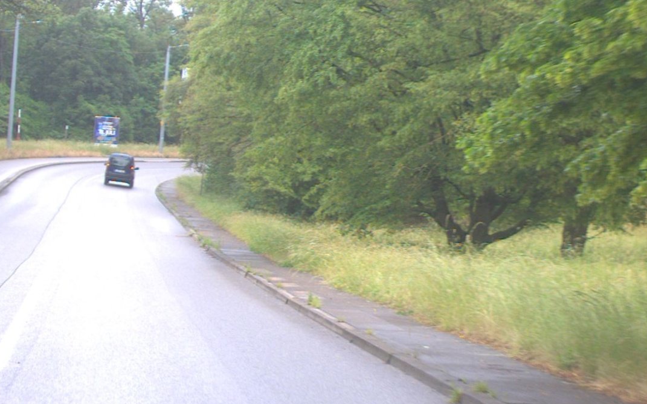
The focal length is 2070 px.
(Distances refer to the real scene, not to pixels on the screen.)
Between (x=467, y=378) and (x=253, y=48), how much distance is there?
110 feet

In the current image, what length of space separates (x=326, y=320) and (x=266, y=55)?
2493cm

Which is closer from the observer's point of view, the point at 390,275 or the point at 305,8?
the point at 390,275

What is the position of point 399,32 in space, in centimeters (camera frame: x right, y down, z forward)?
(161, -360, 4452)

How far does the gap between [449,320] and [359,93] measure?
20.1 metres

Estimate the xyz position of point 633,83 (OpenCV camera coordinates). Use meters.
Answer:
(2.42, -0.92, 16.20)

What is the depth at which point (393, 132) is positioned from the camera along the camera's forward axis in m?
53.5

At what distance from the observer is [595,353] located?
18.5m

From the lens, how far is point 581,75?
15.1 metres

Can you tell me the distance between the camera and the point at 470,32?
45.6 metres

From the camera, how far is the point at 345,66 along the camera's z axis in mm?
46007

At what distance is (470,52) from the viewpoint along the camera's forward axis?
46.4m

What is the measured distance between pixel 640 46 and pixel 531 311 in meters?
8.06

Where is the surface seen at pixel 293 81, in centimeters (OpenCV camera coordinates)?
(-71, -281, 4851)

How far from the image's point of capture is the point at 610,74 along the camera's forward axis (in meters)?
15.0

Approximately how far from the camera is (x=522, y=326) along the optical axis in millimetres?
22546

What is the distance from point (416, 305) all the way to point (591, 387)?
1168 cm

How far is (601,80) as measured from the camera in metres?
15.1

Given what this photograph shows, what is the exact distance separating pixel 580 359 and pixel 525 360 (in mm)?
1303
